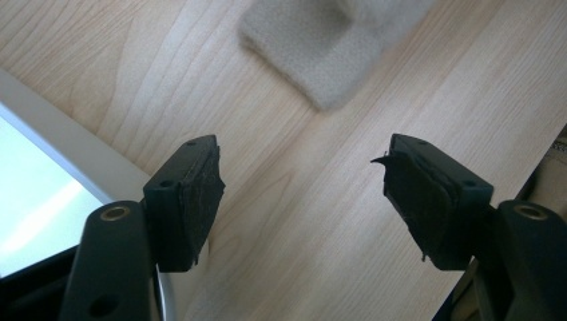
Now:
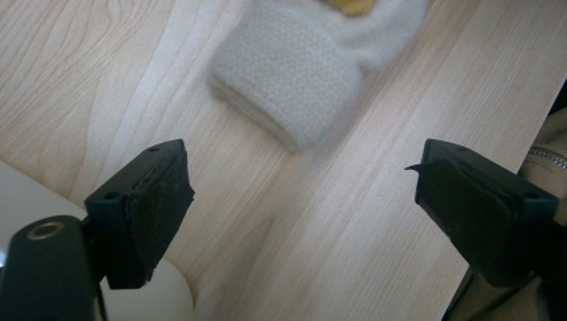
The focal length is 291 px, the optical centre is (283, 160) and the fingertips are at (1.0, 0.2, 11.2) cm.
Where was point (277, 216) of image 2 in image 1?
[297, 172]
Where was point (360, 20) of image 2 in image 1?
out of view
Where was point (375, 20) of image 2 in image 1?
out of view
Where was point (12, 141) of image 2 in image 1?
[45, 75]
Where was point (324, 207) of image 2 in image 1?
[344, 168]
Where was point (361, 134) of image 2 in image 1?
[388, 99]
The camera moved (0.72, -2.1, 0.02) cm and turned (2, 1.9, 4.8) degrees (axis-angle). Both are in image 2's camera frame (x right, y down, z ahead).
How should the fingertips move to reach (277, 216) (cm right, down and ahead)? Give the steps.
Same point in image 1: (297, 172)
Lens distortion: small
Corrected for the turn = (297, 172) rotated by (-2, -1.9, -4.8) degrees = (289, 181)
Parallax in y = 181 - 216 = -35 px
Pixels from centre = 181 - 160 = 21 px
Depth = (focal length × move down - pixels from centre × move ahead) / parallax = (291 × (-2.1) - 21 × 0.02) / (-35) = (-611.1 - 0.42) / (-35) = -611.52 / (-35) = 17.5 cm
Right of the camera = (x - centre x) × depth / focal length = (277 - 283) × 17.5 / 291 = -0.4 cm
Down from the camera = (y - centre y) × depth / focal length = (216 - 160) × 17.5 / 291 = 3.4 cm
Offset = (right, down, depth) - fingertips = (-0.4, 3.4, 17.5) - (1.0, 0.2, 11.2) = (-1.4, 3.2, 6.3) cm
Between the fingers? no
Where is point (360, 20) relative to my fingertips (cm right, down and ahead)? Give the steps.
Same point in image 1: out of view, so can't triangulate
Estimated depth ≈ 14.8 cm
Right of the camera = (x - centre x) × depth / focal length = (360 - 283) × 14.8 / 291 = 3.9 cm
Down from the camera = (y - centre y) × depth / focal length = (20 - 160) × 14.8 / 291 = -7.1 cm
Offset = (right, down, depth) - fingertips = (3.9, -7.1, 14.8) - (1.0, 0.2, 11.2) = (2.9, -7.3, 3.6) cm
Between the fingers? no
